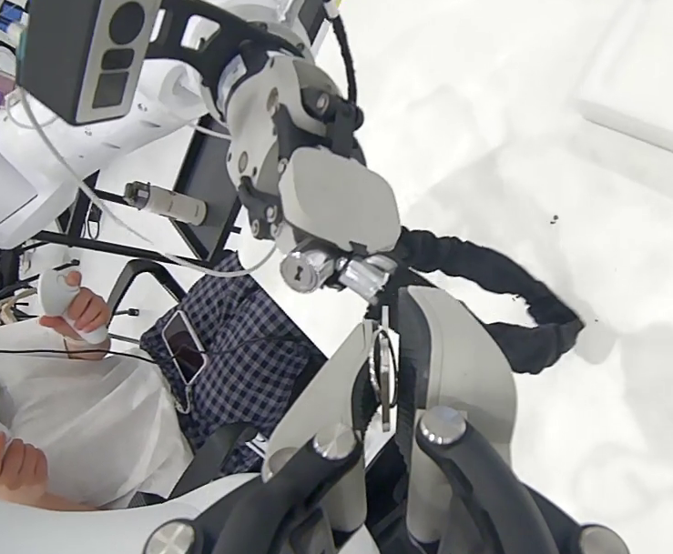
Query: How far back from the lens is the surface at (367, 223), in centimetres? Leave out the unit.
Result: 19.5
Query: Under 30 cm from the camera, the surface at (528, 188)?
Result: no
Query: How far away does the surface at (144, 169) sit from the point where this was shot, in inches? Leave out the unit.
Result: 100.7
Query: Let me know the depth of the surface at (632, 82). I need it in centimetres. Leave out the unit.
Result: 34.0
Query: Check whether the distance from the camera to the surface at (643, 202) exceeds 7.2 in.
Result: yes
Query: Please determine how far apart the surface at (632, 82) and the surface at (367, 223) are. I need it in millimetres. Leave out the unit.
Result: 309
